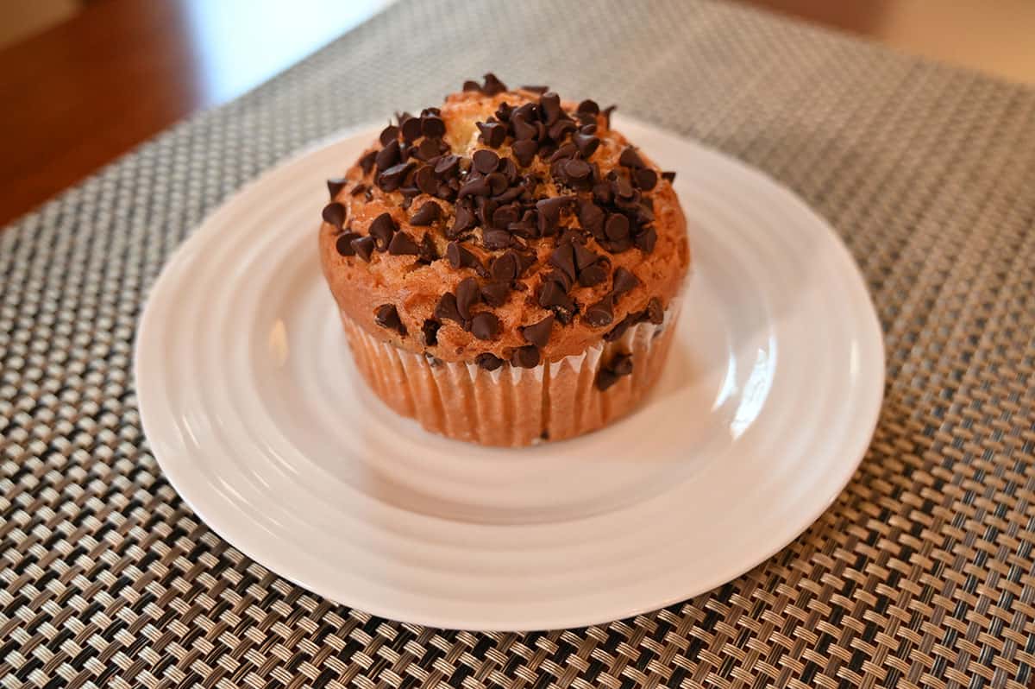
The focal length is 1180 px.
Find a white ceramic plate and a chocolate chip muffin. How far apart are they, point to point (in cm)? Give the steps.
White ceramic plate: pixel (539, 502), depth ≈ 27.3 cm
Chocolate chip muffin: pixel (506, 264), depth ≈ 25.4 cm
Gap in the image plane ≈ 5.4 cm
Depth gap = 27.3 - 25.4 = 1.9 cm
Total distance = sqrt(gap in the image plane^2 + depth gap^2) = sqrt(5.4^2 + 1.9^2) = 5.7 cm
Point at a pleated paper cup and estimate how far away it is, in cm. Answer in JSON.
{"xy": [511, 387], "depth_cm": 27.2}
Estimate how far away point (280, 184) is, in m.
0.335
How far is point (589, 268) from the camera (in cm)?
25.9
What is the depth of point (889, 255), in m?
0.334
